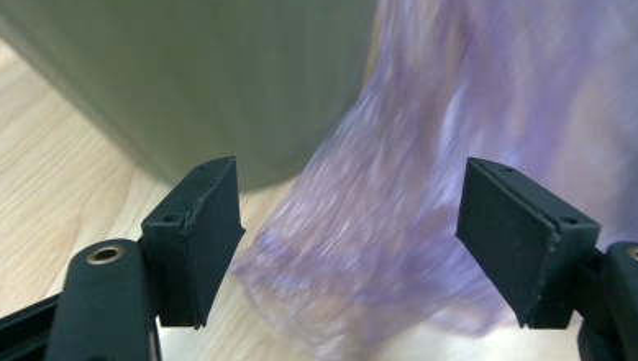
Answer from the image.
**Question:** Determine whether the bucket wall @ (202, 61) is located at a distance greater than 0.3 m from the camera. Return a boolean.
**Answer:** false

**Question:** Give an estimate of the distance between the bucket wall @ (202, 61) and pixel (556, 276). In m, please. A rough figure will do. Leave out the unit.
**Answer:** 0.12

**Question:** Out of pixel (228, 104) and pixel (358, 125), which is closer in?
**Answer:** pixel (228, 104)

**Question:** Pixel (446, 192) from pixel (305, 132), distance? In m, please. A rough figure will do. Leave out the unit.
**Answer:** 0.08

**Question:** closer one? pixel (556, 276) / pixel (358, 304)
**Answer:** pixel (556, 276)

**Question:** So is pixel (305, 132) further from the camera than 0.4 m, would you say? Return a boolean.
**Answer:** false

